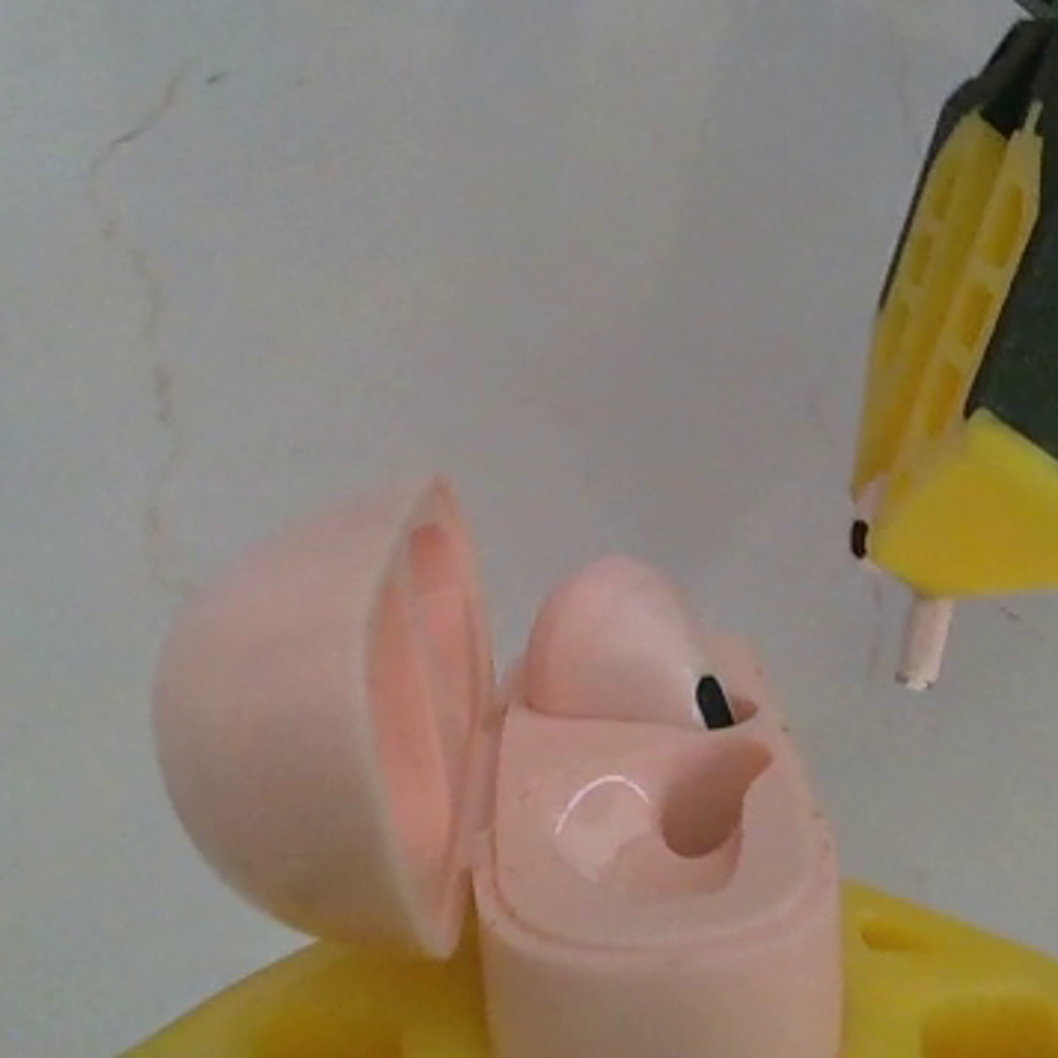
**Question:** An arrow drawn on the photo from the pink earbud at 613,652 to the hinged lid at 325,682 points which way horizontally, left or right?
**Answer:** Left

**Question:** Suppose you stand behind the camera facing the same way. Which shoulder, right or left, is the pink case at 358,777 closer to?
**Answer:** Left

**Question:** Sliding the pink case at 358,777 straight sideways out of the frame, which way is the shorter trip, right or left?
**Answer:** Left

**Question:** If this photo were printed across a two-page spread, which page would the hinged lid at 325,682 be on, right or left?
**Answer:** Left

